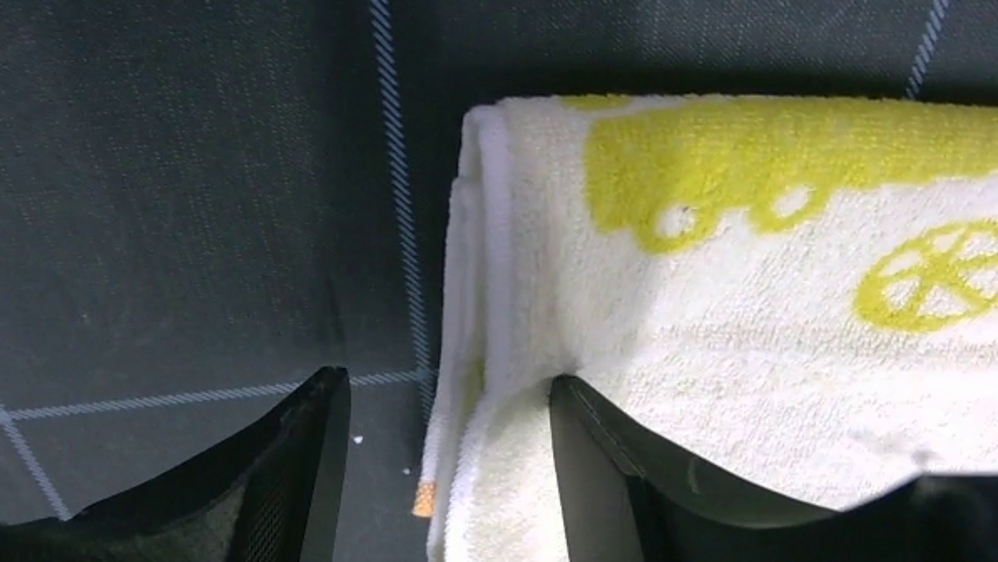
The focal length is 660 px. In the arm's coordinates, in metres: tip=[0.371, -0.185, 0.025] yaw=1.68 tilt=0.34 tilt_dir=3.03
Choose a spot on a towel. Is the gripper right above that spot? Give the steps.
Towel: pixel (766, 271)
Where the gripper would land: (449, 388)
Offset right in the image ~ 0.062 m
Offset up in the image ~ 0.033 m
Image right, in the arm's axes = (cos(yaw), sin(yaw)) = (cos(1.68), sin(1.68)) = (-0.109, 0.994)
Image up, in the arm's axes = (-sin(yaw), cos(yaw)) = (-0.994, -0.109)
Move = offset right * image right + offset up * image up = 0.062 * (-0.109, 0.994) + 0.033 * (-0.994, -0.109) = (-0.040, 0.058) m
Target = tip + move = (0.371, -0.185) + (-0.040, 0.058) = (0.331, -0.127) m
Length of the move = sqrt((-0.040)**2 + 0.058**2) = 0.070 m
Lined up (within 0.02 m)? 0.070 >= 0.02, so no
